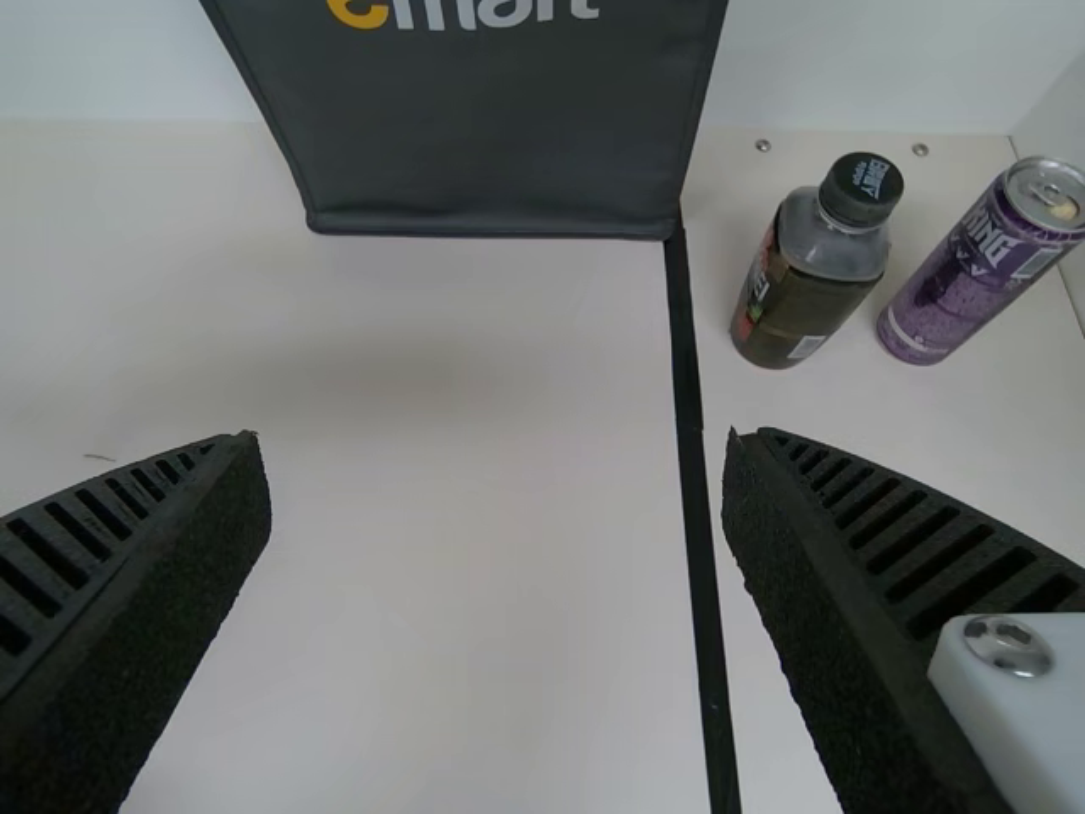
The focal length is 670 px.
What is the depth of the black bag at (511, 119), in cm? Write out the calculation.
Actual size ≈ 29.3 cm
Edges: (267, 119), (697, 119)
Size in the image = 697 − 267 = 430 px
Distance from the camera = focal length × actual size ÷ size in the image = 670 × 29.3 ÷ 430 = 45.7 cm
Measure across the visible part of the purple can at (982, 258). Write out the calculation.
Actual size ≈ 5.8 cm
Edges: (954, 225), (1016, 297)
Size in the image = √((1016 − 954)² + (297 − 225)²) = 95 px
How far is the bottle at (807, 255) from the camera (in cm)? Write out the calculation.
Actual size ≈ 6.8 cm
Edges: (767, 236), (873, 286)
Size in the image = √((873 − 767)² + (286 − 236)²) = 117 px
Distance from the camera = focal length × actual size ÷ size in the image = 670 × 6.8 ÷ 117 = 38.9 cm
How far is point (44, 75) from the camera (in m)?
0.555
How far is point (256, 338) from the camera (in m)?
0.499
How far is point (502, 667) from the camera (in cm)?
40.4
